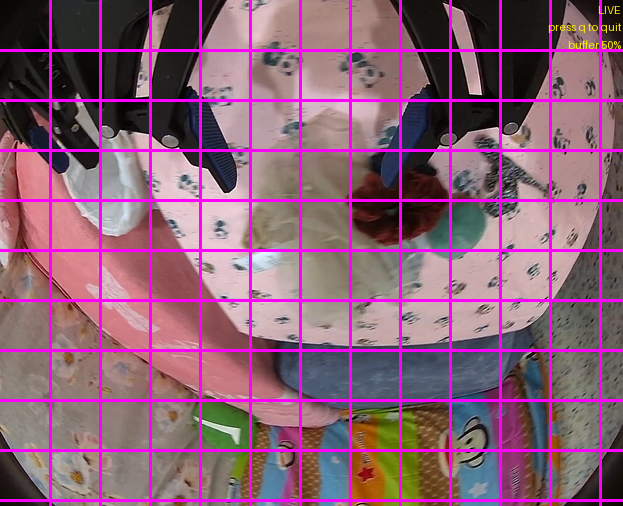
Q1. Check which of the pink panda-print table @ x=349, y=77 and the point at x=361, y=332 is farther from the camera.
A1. The farther one is the point at x=361, y=332.

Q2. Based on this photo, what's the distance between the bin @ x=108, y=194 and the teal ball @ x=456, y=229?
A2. roughly 58.5 cm

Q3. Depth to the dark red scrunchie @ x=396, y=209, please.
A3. About 19.0 cm.

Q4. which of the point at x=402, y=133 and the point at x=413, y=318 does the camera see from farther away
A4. I think the point at x=413, y=318.

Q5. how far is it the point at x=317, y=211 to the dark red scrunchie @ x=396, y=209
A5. Roughly 6.6 cm.

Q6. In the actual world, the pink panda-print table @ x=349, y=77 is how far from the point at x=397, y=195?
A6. 11.1 cm

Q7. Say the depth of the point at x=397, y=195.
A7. Approximately 17.5 cm.

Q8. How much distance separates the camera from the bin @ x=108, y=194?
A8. It's roughly 35.0 cm from the lens.

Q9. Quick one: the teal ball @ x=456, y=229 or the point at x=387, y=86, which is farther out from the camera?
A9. The teal ball @ x=456, y=229 sits farther back.

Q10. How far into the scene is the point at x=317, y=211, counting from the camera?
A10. Depth: 19.6 cm.

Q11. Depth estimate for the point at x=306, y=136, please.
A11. I'd say 20.7 cm.

